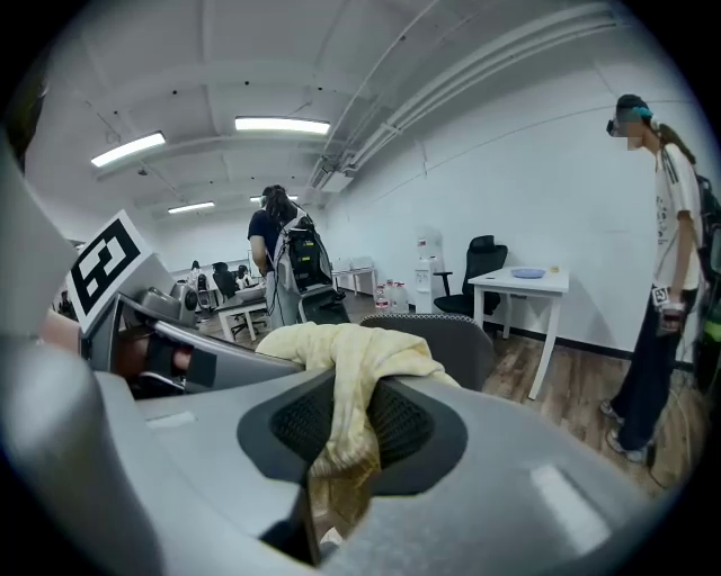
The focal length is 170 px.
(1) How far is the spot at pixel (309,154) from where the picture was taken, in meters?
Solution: 2.990 m.
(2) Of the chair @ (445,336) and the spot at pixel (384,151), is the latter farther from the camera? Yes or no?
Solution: Yes.
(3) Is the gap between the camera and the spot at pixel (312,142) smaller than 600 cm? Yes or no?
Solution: Yes.
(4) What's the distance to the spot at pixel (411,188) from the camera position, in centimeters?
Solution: 232.3 cm.
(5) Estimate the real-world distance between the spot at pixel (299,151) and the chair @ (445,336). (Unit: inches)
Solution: 145.9 in.
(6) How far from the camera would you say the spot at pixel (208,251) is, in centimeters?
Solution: 387.5 cm.
